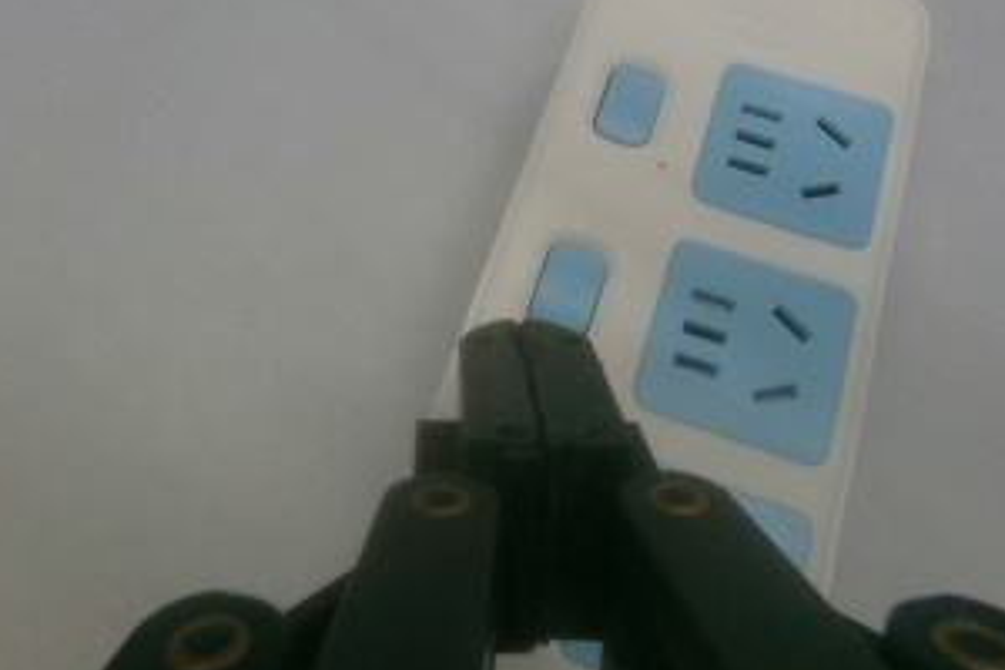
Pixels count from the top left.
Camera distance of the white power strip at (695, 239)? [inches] I'd estimate 5.3 in.
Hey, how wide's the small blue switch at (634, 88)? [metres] That'd be about 0.011 m.
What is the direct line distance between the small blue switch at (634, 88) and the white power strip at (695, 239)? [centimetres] 3.5 cm
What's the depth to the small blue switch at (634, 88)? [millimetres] The camera is 146 mm from the small blue switch at (634, 88).
